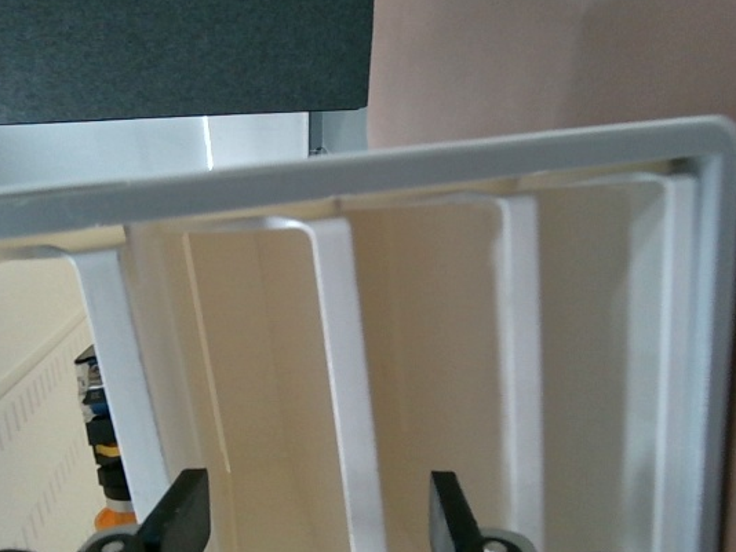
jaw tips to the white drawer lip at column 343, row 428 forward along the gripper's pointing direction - 0.6 centimeters
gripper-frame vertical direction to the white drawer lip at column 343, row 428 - up
